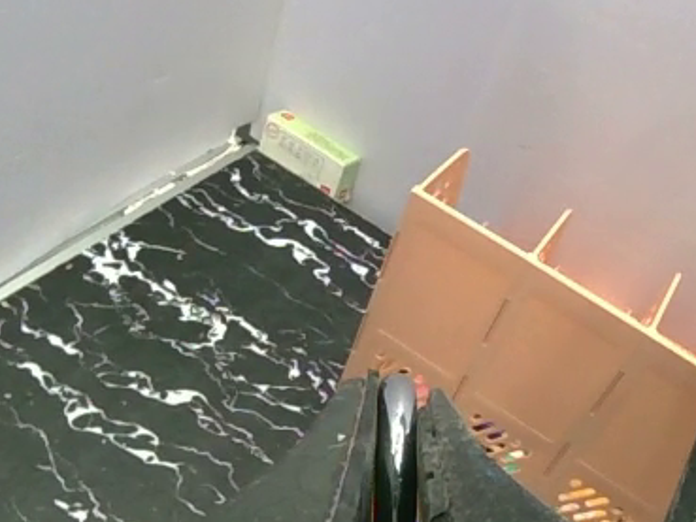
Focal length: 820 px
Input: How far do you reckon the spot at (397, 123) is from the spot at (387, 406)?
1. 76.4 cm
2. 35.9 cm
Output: 1.
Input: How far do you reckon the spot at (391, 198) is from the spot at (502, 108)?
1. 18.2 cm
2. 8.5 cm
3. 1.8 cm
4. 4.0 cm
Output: 1.
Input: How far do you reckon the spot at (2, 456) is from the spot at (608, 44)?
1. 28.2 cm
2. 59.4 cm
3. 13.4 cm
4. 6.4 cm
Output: 2.
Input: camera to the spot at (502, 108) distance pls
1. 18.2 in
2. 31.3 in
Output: 2.
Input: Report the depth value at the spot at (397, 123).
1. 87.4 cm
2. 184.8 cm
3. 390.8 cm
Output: 1.
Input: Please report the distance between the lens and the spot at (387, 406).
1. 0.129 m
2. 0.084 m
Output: 1.
